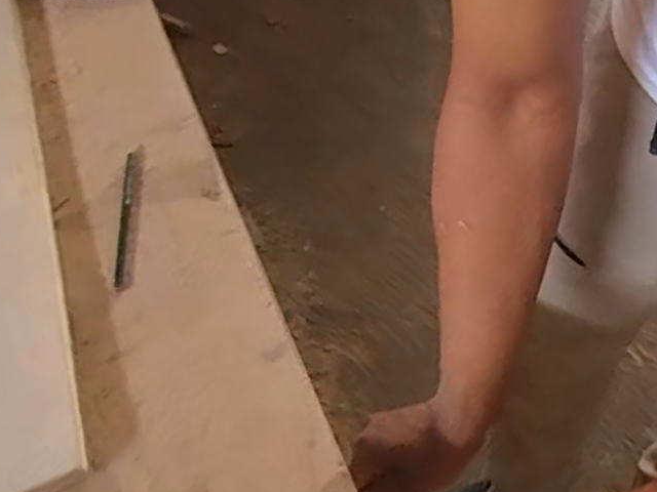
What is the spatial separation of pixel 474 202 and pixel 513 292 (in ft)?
0.246

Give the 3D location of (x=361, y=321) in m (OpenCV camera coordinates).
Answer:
(0.068, 0.151, 1.413)

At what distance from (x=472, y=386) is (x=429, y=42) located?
144.2cm

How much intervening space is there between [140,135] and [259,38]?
4.473 feet

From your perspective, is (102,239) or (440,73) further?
(440,73)

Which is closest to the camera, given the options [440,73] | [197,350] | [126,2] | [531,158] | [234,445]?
[531,158]

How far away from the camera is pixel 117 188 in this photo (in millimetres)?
689

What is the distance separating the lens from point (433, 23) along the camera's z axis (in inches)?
76.44

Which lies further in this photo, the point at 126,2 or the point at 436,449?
the point at 126,2

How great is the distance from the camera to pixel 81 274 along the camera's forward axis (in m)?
0.632

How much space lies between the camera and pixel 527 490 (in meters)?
1.009

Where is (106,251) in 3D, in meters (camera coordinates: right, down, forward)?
(-0.194, 0.005, 0.647)

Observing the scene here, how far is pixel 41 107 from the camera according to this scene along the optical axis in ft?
2.543

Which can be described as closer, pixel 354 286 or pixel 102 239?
pixel 102 239

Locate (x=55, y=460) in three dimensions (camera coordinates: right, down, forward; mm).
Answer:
(-191, 152, 520)

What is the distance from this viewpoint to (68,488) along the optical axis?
1.727ft

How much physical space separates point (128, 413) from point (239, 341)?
97mm

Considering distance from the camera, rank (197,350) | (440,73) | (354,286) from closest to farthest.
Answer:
(197,350), (354,286), (440,73)

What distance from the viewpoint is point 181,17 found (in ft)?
6.461

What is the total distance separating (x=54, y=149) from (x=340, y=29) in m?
1.350

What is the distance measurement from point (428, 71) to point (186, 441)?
1.445 m

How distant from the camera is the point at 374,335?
1385mm

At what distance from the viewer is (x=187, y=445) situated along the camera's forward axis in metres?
0.522
